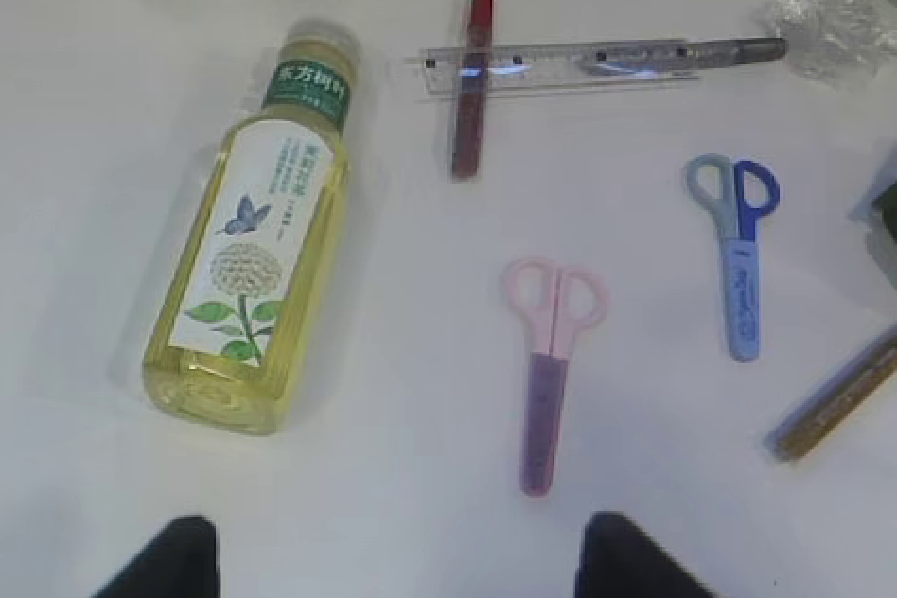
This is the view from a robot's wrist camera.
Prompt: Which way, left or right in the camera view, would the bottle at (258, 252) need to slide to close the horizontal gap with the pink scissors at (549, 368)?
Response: right

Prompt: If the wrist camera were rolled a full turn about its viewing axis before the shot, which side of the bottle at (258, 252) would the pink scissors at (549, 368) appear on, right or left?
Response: right

